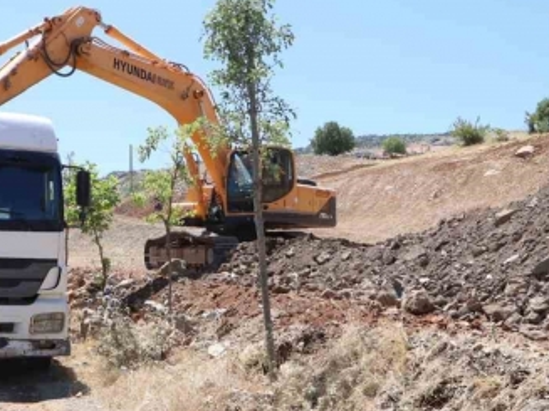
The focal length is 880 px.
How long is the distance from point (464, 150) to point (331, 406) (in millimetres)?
35142

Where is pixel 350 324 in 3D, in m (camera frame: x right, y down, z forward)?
(0.90, 1.43, 10.46)

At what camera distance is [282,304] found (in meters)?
13.1

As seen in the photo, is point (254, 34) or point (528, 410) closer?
point (528, 410)

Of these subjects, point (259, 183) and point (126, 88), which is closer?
point (259, 183)

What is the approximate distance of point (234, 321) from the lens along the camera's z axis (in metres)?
13.0

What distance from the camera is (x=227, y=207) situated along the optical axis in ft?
63.7

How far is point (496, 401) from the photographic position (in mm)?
7093

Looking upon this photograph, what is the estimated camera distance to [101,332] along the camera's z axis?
1274 cm

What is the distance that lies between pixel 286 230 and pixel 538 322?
1117 cm

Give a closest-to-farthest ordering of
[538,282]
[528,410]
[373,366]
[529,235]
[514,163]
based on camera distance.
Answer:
[528,410]
[373,366]
[538,282]
[529,235]
[514,163]

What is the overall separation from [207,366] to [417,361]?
2991mm

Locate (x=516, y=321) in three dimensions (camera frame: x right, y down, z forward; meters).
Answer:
(2.86, 1.38, 10.47)

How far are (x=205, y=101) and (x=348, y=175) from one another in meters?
25.2

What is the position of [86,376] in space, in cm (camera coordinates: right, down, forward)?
(-251, 229, 1153)

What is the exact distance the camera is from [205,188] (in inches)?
791

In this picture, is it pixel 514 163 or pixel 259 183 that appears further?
pixel 514 163

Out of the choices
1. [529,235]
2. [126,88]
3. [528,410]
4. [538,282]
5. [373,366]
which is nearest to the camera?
[528,410]

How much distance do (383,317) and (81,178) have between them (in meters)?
4.28

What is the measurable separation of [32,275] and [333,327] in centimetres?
369

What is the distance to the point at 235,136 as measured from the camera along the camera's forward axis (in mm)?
10273

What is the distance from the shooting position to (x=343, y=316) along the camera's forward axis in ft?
37.2

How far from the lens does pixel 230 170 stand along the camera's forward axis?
19.6m
